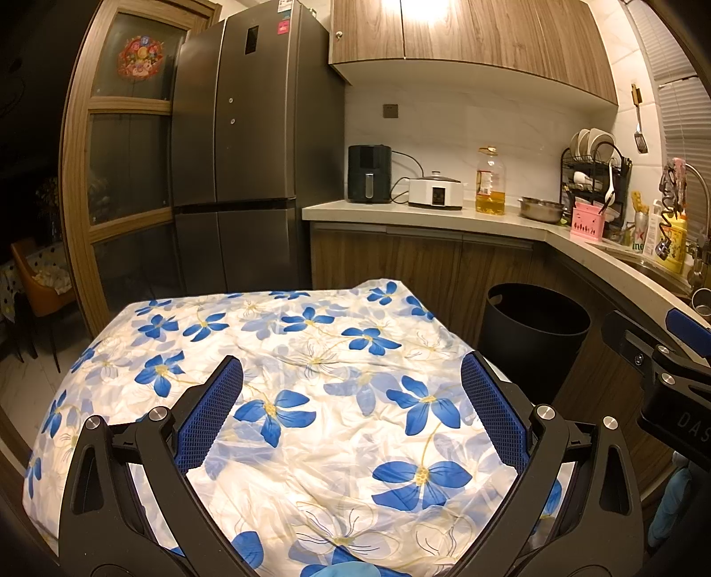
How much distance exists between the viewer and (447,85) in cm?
116.5

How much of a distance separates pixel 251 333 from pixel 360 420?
0.26 meters

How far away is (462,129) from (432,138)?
187 millimetres

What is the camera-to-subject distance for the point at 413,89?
48.62 inches

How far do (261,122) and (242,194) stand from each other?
11.75 inches

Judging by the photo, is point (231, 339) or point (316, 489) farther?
point (231, 339)

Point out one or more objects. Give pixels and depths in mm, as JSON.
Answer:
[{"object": "counter", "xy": [426, 213], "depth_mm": 966}, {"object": "floral plastic cloth", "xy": [284, 355], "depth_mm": 403}]

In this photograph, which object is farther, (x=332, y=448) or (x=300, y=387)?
(x=300, y=387)

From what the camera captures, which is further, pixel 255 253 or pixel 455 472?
pixel 255 253

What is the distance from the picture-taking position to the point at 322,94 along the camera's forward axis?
3.447ft

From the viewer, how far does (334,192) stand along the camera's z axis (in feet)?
4.52

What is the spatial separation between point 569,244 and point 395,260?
65.5 centimetres

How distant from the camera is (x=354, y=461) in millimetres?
244

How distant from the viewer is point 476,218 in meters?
0.93

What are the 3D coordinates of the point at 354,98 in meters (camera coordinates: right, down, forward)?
(0.014, -1.096, 1.338)

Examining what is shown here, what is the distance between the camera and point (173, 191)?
109.7 centimetres

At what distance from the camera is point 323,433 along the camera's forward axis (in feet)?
0.90

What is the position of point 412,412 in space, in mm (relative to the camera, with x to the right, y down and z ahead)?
(75, 162, 306)
